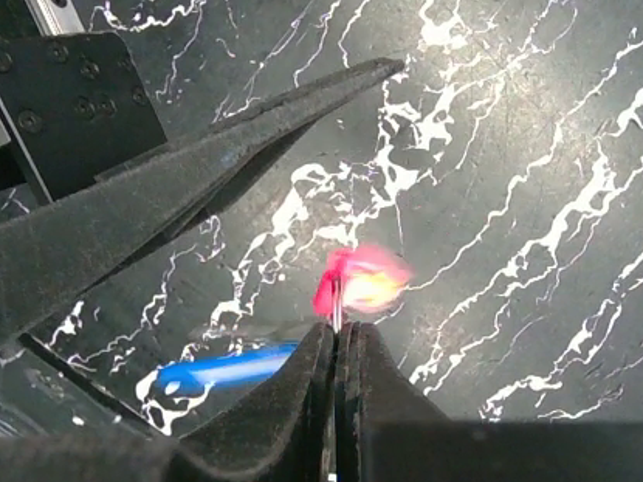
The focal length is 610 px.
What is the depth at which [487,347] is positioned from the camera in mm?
381

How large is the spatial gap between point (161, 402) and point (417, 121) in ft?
0.827

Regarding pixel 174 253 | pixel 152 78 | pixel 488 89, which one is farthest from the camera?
pixel 174 253

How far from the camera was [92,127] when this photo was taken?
0.168 meters

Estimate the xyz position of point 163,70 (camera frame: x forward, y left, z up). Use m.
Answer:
(0.363, 0.090, 0.098)

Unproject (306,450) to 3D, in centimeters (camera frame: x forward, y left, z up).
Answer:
(8.6, 0.2, -3.0)

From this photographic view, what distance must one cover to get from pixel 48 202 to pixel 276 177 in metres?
0.224

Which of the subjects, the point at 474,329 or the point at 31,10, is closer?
the point at 31,10

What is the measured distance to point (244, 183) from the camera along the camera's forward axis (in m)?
0.186

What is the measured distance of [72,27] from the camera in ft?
0.587

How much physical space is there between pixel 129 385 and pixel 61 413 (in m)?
0.055

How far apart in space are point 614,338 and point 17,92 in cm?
35.1

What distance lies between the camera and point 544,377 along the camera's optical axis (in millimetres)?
382

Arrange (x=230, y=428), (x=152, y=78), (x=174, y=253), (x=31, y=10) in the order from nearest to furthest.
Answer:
(x=230, y=428), (x=31, y=10), (x=152, y=78), (x=174, y=253)

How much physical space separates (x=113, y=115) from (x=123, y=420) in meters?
0.310

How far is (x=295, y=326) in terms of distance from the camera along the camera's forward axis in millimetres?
394

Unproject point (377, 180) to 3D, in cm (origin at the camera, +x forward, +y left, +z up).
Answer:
(36.3, -3.4, 3.6)

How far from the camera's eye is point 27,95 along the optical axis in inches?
6.04

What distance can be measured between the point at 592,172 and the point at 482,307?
104mm

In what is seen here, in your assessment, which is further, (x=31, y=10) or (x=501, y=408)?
(x=501, y=408)

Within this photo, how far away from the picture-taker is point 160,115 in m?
0.370

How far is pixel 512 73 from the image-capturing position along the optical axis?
0.338 metres

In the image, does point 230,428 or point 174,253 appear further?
point 174,253
